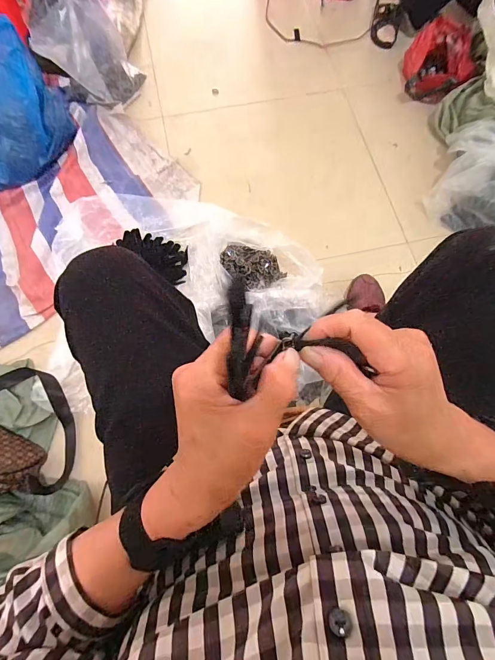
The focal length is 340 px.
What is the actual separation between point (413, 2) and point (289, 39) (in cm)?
43.2

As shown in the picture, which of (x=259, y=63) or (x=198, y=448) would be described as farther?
(x=259, y=63)

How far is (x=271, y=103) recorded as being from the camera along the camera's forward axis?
1133 mm

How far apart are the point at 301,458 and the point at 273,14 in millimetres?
1643

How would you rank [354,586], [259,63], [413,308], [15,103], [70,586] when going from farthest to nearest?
1. [259,63]
2. [15,103]
3. [413,308]
4. [70,586]
5. [354,586]

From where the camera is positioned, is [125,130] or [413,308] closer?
[413,308]

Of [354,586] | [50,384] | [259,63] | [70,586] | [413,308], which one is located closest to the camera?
[354,586]

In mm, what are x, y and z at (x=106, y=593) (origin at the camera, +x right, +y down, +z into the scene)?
(-98, 182, 235)

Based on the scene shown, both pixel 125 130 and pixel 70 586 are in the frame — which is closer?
pixel 70 586

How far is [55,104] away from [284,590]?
123.0 centimetres

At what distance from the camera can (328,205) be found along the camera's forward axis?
1046mm

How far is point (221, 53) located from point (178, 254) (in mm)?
859

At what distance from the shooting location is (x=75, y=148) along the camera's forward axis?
38.76 inches

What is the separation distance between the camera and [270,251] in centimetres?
91.1

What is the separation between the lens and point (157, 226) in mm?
921

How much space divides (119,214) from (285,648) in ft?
3.308

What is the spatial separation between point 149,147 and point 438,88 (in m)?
0.907

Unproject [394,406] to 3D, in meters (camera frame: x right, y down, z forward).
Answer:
(0.089, 0.047, 0.205)

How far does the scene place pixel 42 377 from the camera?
77.2 cm

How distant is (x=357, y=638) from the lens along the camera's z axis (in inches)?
6.55

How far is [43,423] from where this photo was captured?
0.776 meters

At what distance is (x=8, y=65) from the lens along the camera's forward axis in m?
0.865

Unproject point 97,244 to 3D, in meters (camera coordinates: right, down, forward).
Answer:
(-0.408, -0.233, 0.922)
